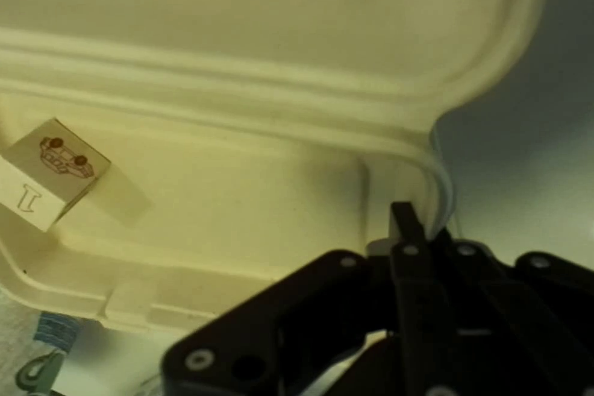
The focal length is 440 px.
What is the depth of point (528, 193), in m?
0.210
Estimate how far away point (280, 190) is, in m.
0.205
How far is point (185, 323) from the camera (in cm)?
22.1
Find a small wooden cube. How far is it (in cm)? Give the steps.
Location: (46, 175)
Edges: (11, 210), (76, 135)
Span in the image = sqrt((76 - 11)**2 + (210 - 135)**2) = 99 px
Real span ~ 4.2 cm
Depth = focal length * real span / span in the image = 440 * 4.2 / 99 = 18.7 cm
